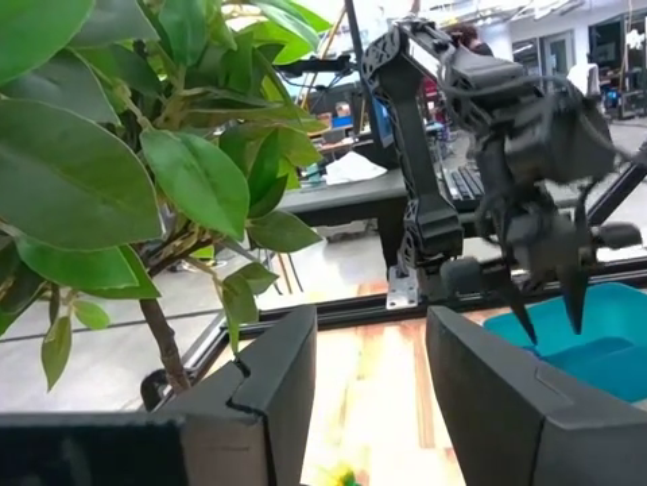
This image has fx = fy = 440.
range delta the spot at (x=449, y=222) minus the spot at (x=101, y=162): 53.9 centimetres
the spot at (x=14, y=185) z distance from camera: 9.7 centimetres
the spot at (x=7, y=142) observed depth: 9.7 centimetres
front-most of the spot at (x=170, y=189), the spot at (x=287, y=435): the spot at (x=287, y=435)
the spot at (x=510, y=231) range from camera: 41.9 centimetres
